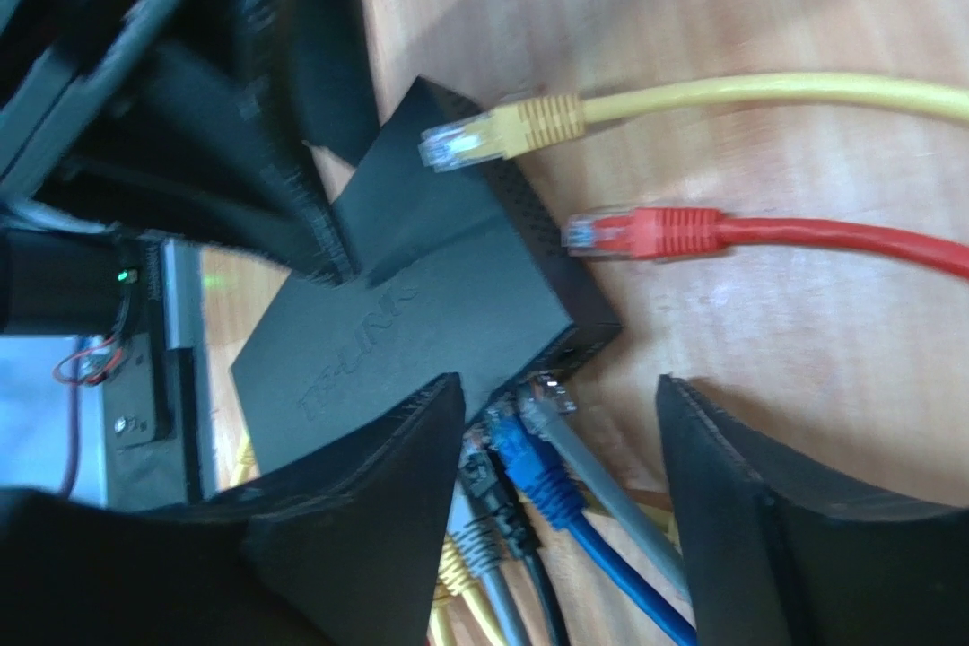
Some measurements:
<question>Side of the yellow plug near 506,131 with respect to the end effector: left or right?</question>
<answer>My answer: left.</answer>
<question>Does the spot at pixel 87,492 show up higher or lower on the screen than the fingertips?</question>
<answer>In the picture, the spot at pixel 87,492 appears lower than the fingertips.</answer>
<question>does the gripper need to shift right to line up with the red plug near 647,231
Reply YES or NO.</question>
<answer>YES</answer>
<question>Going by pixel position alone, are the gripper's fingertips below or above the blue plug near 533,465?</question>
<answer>The gripper's fingertips appear above the blue plug near 533,465 in the picture.</answer>
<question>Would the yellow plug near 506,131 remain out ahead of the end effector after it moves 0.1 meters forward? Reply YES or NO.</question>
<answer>NO</answer>
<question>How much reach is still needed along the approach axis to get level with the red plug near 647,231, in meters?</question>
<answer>Something like 0.030 meters.</answer>
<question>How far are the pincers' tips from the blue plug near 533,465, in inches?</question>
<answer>Close to 0.9 inches.</answer>
